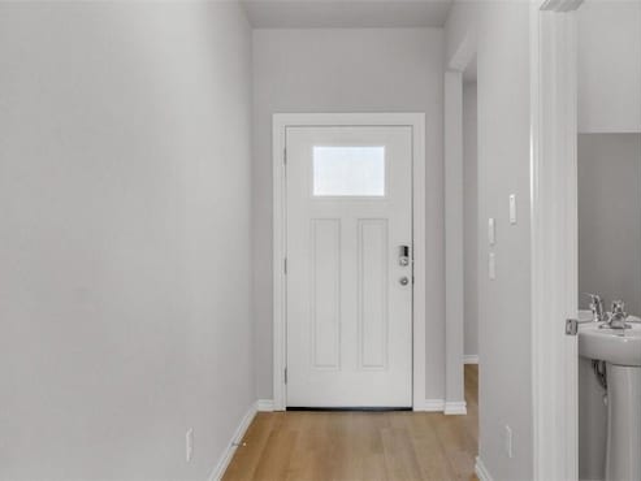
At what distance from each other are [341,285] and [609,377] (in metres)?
1.96

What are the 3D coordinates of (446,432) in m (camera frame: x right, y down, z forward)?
(0.76, 1.15, 3.45)

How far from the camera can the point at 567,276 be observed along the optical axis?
6.37ft

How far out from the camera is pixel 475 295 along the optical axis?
5.20m

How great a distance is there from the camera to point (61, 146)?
53.7 inches

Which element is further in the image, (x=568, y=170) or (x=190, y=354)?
(x=190, y=354)

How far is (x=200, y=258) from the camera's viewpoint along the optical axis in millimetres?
2610

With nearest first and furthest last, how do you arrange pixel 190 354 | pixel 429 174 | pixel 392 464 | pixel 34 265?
pixel 34 265 → pixel 190 354 → pixel 392 464 → pixel 429 174

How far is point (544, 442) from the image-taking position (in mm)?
1935

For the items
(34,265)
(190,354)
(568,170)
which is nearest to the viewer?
(34,265)

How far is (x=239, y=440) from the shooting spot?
335cm

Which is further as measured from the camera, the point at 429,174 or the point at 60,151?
the point at 429,174

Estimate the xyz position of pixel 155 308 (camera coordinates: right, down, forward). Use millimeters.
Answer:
(-560, 232, 2004)

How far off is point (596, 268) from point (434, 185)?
1318 mm

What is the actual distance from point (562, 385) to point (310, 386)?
2277 millimetres

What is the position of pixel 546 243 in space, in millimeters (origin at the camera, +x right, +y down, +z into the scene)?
(777, 11, 1949)

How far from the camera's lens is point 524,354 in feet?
6.92

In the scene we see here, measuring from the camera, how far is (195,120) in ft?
8.31

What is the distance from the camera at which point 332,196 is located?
392 cm

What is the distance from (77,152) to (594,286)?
241 centimetres

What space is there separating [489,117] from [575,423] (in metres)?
1.40

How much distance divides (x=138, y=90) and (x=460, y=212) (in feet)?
8.12

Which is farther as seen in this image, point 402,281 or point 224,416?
point 402,281
